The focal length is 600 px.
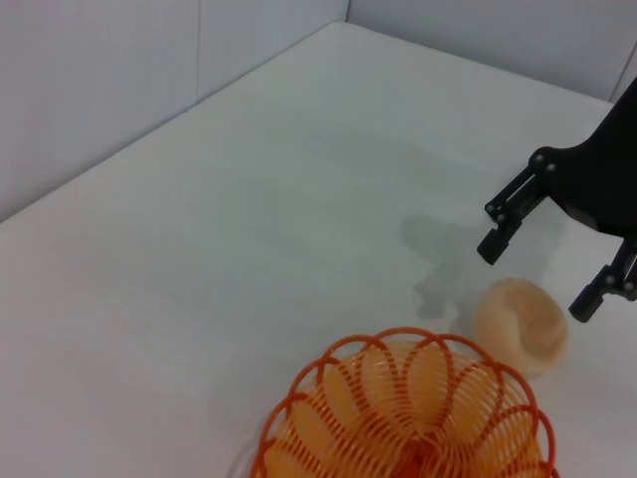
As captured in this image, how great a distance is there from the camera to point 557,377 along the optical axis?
1.324 feet

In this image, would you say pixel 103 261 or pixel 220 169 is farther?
pixel 220 169

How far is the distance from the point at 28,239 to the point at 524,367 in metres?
0.341

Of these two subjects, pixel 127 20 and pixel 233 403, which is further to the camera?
pixel 127 20

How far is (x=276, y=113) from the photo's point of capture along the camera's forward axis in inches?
24.59

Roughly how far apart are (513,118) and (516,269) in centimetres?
28.8

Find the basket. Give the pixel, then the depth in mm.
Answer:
(409, 419), 338 mm

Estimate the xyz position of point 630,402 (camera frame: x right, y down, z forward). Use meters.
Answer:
(0.207, 0.105, 0.397)

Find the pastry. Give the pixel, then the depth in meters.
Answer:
(520, 327), 0.391 meters

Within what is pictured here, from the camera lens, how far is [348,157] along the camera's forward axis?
0.579 meters

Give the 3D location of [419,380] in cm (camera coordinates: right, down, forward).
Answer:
(6.1, 7.9, 34.4)

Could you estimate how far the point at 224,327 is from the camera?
1.276ft

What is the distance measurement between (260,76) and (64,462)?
485 mm

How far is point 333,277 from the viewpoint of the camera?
0.443 meters

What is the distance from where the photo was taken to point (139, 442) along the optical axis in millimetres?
318

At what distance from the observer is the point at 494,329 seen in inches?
15.43

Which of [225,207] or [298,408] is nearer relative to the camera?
[298,408]

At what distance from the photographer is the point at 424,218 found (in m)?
0.522

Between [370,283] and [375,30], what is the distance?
55.4cm
